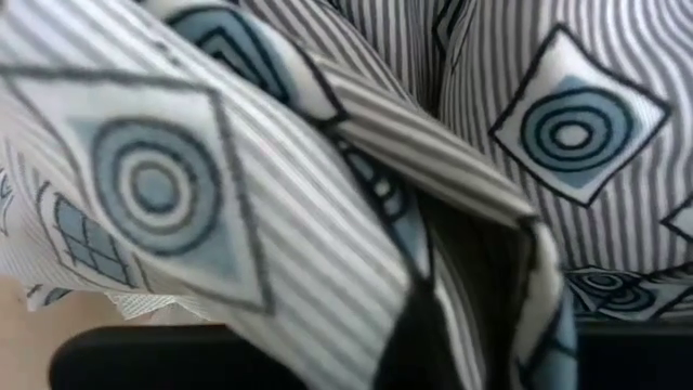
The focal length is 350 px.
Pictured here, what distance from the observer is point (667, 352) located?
36mm

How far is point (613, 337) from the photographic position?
36mm

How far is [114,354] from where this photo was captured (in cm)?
3.6

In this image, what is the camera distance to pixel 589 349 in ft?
0.12

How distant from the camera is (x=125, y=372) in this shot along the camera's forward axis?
0.04 m

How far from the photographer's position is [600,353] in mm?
36

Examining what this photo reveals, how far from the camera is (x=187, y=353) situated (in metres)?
0.04

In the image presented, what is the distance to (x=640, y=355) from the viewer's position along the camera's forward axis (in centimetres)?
3.6

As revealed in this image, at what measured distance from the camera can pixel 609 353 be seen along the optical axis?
36mm
